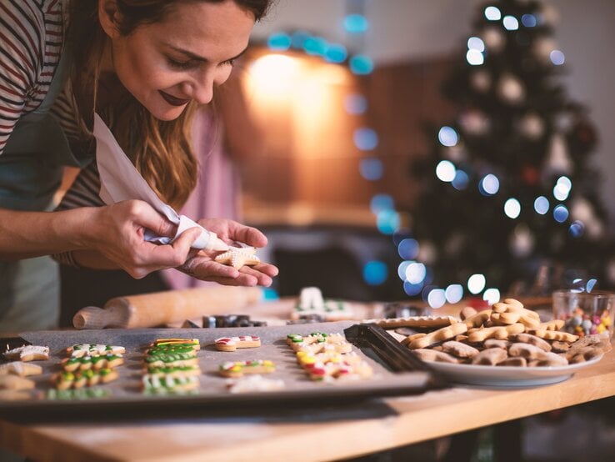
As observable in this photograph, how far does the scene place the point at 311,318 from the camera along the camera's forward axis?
4.83ft

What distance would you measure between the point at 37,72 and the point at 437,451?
226 cm

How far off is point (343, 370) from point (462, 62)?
3518 millimetres

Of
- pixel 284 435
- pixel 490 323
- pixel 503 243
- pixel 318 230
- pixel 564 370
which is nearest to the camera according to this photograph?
pixel 284 435

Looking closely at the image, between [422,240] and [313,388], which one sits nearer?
[313,388]

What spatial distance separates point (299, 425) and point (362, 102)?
6.11m

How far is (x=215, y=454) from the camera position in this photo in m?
0.70

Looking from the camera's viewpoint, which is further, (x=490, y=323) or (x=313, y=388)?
(x=490, y=323)

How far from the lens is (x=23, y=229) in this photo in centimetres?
113

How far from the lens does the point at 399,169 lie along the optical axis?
632 cm

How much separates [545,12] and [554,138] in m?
0.80

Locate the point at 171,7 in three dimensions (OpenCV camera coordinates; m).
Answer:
(-0.21, -0.35, 1.06)

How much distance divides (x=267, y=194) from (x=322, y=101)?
1.15 metres

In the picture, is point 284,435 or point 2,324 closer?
point 284,435

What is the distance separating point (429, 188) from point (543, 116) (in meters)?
0.79

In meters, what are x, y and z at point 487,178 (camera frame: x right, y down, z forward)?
(1.06, -0.31, 3.99)

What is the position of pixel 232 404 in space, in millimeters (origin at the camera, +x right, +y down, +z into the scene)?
(-90, 207, 806)

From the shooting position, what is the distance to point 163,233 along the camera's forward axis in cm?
107

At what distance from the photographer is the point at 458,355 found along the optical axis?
1.01m

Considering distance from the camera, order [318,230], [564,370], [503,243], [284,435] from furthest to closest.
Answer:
[318,230]
[503,243]
[564,370]
[284,435]

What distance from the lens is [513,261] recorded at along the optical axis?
3988 mm

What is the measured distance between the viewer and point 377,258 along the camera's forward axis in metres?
5.63

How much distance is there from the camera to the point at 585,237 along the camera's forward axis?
3.87m
